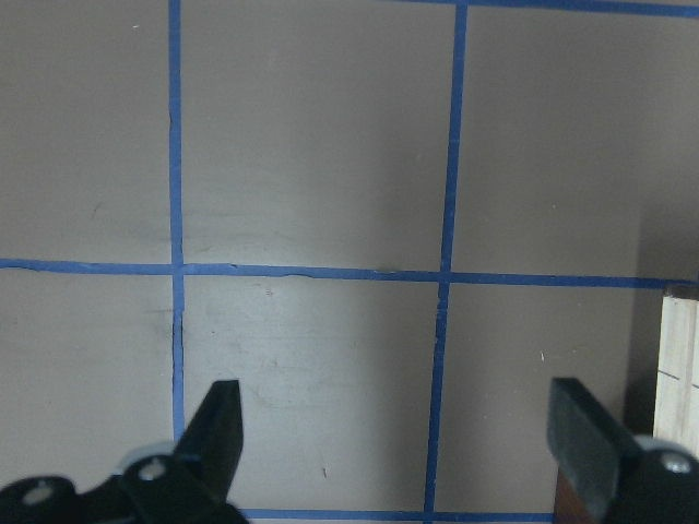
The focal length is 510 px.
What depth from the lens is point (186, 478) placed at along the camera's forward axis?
92mm

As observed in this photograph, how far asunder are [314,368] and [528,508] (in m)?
0.25

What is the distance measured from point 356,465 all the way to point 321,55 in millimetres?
375

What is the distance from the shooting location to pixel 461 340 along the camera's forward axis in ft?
1.55

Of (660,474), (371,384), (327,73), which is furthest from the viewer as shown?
(371,384)

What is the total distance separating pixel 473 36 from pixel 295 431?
1.272 feet

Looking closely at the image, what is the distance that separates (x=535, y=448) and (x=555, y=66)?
35.1 cm

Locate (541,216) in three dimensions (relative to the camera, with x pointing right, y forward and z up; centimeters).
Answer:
(16.3, 45.6, 3.9)

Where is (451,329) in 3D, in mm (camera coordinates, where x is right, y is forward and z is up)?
(86, 469, -63)

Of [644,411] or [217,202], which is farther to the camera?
[644,411]

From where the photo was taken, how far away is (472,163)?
44.8 centimetres

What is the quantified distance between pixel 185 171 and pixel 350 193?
0.14m

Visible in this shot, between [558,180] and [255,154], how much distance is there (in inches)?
10.53

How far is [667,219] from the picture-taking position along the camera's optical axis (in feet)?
1.51

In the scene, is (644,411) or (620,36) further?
(644,411)

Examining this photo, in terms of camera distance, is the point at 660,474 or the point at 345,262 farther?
the point at 345,262

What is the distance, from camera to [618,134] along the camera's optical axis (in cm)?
44.7

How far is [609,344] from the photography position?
47.5cm

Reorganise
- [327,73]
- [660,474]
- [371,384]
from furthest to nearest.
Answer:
[371,384] → [327,73] → [660,474]

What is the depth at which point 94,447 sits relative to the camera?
18.82 inches

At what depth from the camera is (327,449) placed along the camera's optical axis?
0.48 m

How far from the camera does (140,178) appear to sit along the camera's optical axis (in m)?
0.44

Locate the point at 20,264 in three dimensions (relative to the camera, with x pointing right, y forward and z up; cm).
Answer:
(-30.0, 45.1, -0.4)
